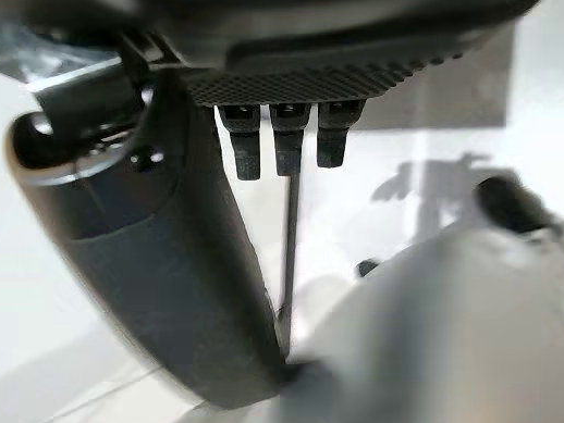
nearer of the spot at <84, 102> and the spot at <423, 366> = spot at <84, 102>
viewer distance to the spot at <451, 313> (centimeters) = 10.7
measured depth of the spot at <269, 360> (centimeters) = 8.5
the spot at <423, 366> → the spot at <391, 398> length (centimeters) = 1.3
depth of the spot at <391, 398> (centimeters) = 8.5
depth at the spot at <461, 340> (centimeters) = 9.8
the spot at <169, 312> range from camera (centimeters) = 6.1
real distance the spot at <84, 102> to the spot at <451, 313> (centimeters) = 11.3
